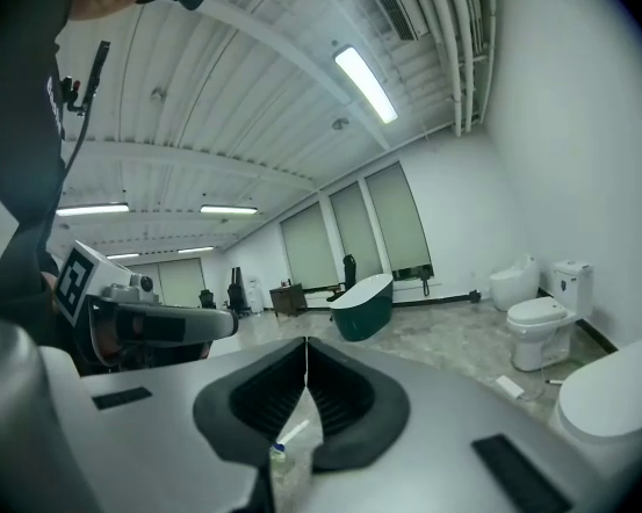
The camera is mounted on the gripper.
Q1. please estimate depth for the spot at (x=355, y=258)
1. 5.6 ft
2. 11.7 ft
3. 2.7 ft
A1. 2.

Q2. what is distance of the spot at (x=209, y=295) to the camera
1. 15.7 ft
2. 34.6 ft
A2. 1.

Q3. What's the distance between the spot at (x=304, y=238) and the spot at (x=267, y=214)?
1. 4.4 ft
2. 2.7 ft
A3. 1.

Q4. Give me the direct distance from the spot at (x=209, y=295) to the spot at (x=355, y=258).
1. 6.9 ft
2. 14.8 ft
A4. 2.

